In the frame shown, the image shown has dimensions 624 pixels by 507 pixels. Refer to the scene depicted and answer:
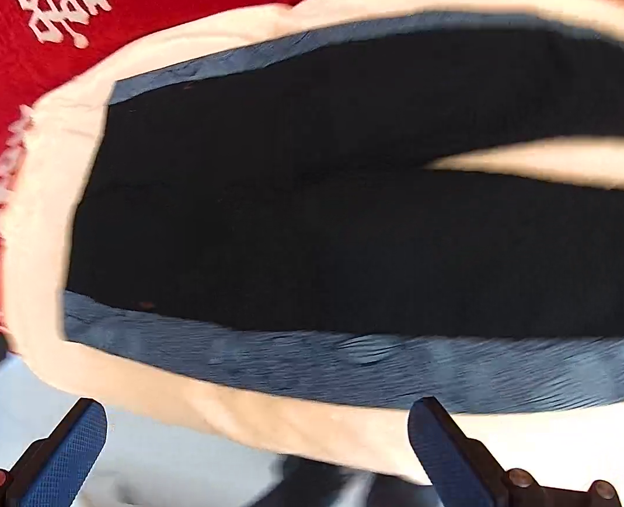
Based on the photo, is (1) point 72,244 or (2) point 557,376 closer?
(2) point 557,376

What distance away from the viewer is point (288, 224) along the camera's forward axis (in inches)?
11.16

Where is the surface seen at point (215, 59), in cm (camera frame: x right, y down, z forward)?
(-10.8, -24.3, 38.5)

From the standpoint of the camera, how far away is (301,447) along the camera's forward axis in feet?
0.943

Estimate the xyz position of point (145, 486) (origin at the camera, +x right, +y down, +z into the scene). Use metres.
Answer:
(-0.487, 0.703, 0.834)

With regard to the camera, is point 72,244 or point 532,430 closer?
point 532,430

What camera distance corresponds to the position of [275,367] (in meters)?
0.270

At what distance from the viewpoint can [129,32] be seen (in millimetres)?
412

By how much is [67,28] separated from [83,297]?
417 mm

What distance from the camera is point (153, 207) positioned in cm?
33.9

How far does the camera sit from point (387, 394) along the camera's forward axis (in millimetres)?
240

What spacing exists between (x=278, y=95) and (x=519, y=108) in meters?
0.225

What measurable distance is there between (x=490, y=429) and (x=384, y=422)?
86mm

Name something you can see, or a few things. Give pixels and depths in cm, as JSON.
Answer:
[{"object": "cream blanket", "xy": [323, 426], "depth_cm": 27.4}]

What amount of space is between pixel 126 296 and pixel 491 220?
333mm

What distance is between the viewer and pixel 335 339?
255 millimetres

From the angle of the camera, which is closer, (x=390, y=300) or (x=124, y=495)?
(x=390, y=300)

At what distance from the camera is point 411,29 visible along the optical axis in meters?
0.304
